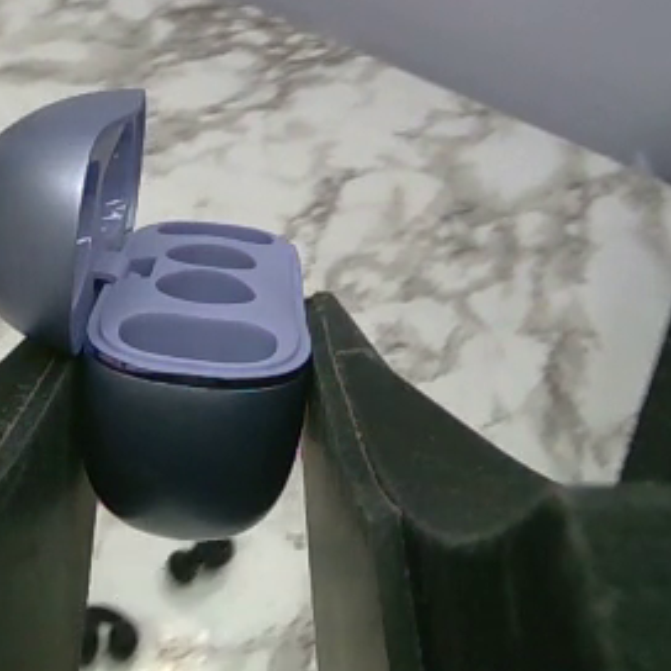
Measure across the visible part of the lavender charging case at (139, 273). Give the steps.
Actual size ≈ 5.4 cm
Endpoints: (46, 108), (272, 507)
Apparent size = √((272 - 46)² + (507 - 108)²) = 459 px
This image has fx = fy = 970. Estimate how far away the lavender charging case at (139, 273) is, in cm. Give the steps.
Depth = focal length × actual size / apparent size = 970 × 5.4 / 459 = 11.4 cm
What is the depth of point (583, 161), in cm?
67.7
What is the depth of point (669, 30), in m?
0.676
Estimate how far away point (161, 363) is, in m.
0.105
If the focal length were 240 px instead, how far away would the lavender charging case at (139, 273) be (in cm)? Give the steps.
Depth = focal length × actual size / apparent size = 240 × 5.4 / 459 = 2.8 cm
